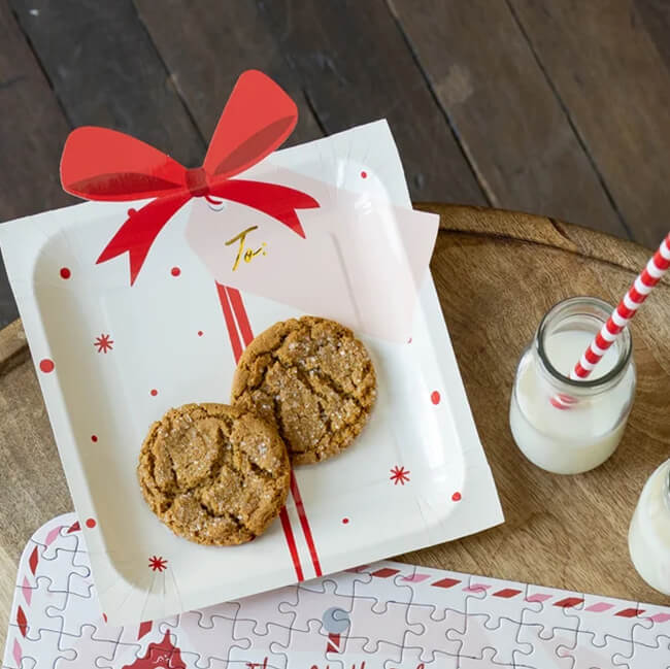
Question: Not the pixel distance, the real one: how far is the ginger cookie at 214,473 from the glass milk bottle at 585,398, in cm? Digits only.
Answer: 20.7

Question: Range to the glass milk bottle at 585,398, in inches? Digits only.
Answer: 29.3

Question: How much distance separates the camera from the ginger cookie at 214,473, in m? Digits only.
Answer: 0.806

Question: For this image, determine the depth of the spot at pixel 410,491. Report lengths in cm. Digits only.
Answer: 81.3

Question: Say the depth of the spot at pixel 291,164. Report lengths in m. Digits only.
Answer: 0.839

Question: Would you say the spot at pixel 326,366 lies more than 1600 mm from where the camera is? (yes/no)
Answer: No

